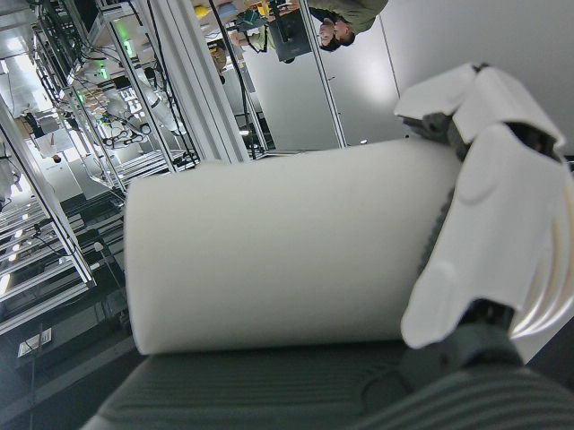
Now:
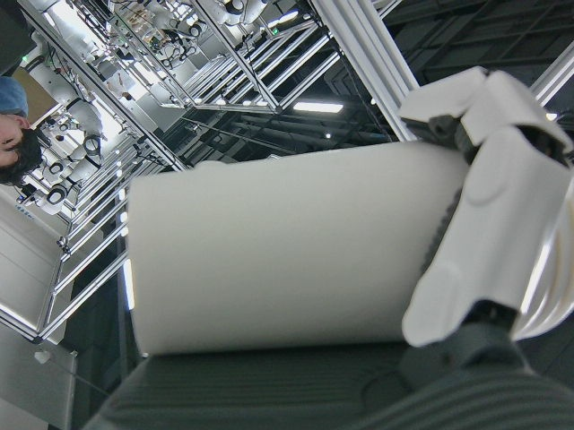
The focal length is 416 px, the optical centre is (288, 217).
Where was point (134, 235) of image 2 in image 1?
moved
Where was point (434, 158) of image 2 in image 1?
moved
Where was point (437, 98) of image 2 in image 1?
moved
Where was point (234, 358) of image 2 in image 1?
moved
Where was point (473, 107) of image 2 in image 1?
moved
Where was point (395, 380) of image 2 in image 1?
on the gripper
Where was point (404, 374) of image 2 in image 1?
on the gripper
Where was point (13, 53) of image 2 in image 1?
out of view
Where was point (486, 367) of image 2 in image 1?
on the gripper
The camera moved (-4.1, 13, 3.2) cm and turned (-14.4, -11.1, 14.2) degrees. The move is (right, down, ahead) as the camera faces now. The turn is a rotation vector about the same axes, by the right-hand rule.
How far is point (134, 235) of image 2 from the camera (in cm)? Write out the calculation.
Same point in image 1: it moved, so can't triangulate
Depth by eye ≈ 12.9 cm
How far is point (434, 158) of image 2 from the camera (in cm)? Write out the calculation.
Same point in image 1: it moved, so can't triangulate
Depth by eye ≈ 12.8 cm
